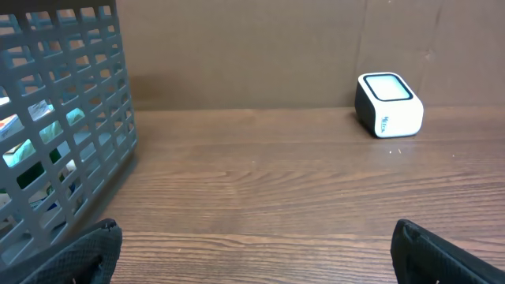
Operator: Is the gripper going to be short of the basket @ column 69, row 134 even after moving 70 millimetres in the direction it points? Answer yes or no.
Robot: yes
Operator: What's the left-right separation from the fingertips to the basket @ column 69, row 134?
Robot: 189 millimetres left
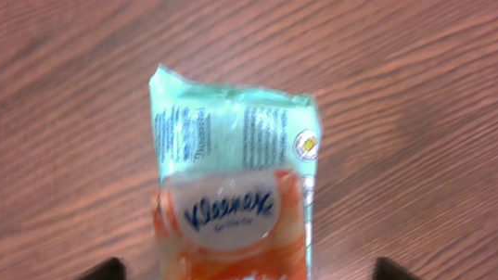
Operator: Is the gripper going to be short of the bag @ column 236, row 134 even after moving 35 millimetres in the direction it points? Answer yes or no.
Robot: yes
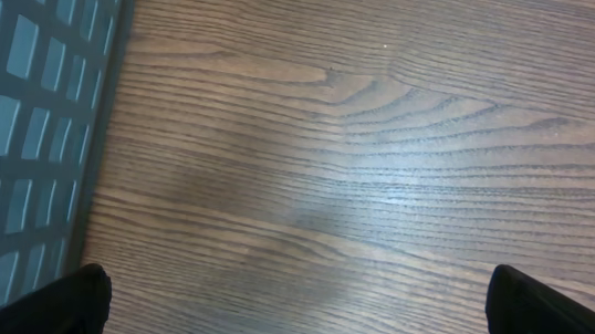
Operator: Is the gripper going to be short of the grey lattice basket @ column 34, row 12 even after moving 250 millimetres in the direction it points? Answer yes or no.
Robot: no
